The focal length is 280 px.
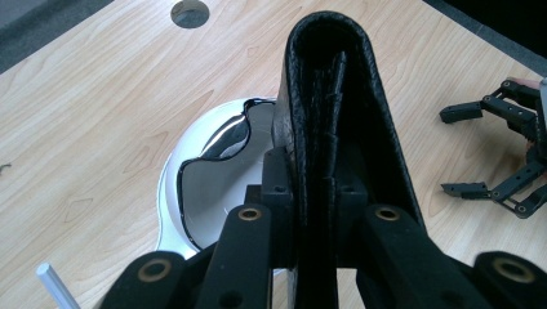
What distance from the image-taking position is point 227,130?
0.184m

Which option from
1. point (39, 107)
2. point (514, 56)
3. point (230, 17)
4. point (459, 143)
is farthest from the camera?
point (514, 56)

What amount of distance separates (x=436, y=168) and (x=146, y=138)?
32.6 centimetres

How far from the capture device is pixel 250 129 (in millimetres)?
189

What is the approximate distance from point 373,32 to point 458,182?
21.8 centimetres

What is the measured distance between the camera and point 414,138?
328 millimetres

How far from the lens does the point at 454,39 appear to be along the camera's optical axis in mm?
384

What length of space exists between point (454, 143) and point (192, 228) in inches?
12.24

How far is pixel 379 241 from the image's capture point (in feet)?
0.205

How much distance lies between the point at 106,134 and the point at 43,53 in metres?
0.133

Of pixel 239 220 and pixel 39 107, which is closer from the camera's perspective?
pixel 239 220

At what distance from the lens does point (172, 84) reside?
325mm

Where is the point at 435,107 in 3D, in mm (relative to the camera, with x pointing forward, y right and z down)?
(345, 200, -59)

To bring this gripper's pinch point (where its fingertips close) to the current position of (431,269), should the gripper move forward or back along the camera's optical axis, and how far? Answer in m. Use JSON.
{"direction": "back", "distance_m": 0.060}

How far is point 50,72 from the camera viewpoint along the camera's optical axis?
1.038ft

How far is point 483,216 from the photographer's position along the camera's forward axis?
0.989 ft

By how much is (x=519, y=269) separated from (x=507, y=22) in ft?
4.744

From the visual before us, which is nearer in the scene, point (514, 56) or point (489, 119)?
point (489, 119)

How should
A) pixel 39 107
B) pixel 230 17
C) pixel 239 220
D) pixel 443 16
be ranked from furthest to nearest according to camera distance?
1. pixel 443 16
2. pixel 230 17
3. pixel 39 107
4. pixel 239 220

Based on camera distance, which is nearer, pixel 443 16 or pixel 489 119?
pixel 489 119

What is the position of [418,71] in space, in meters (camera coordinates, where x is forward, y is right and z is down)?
(0.361, 0.188, -0.108)

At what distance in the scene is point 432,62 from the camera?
0.368 meters

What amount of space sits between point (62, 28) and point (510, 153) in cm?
133.9

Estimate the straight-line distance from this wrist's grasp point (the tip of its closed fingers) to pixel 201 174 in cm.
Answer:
10.1

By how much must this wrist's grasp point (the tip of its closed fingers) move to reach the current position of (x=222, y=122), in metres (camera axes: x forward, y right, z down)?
(0.074, -0.044, -0.029)

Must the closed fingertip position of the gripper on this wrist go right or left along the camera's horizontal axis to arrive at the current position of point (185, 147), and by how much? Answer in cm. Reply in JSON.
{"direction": "left", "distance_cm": 6.9}

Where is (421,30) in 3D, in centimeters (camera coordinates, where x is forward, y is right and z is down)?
(38.4, 20.4, -17.3)
